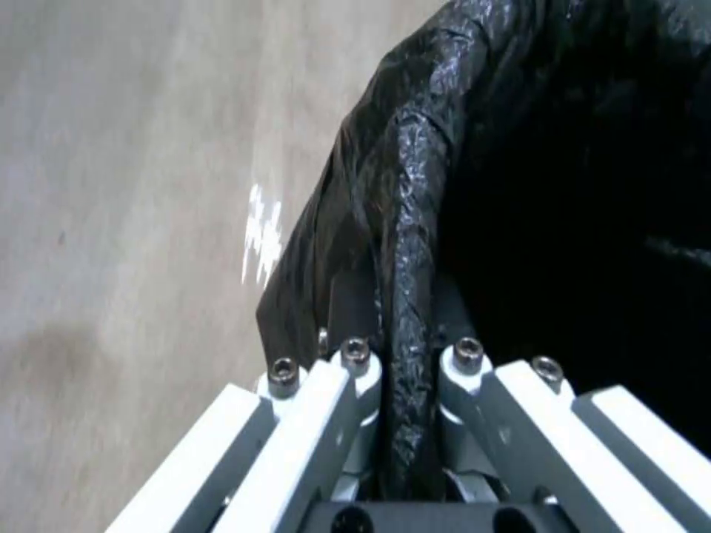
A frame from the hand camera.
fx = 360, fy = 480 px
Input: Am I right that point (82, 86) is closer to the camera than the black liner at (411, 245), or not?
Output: nope
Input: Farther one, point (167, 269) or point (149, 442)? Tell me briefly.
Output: point (167, 269)
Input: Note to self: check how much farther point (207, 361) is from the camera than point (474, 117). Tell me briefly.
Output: Roughly 25.7 centimetres.
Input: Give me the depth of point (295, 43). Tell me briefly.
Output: Roughly 63.8 centimetres from the viewpoint.
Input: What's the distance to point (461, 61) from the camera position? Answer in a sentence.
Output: That's 11.5 centimetres.
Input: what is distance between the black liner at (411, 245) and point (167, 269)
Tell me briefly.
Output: Roughly 39.6 centimetres in a straight line.
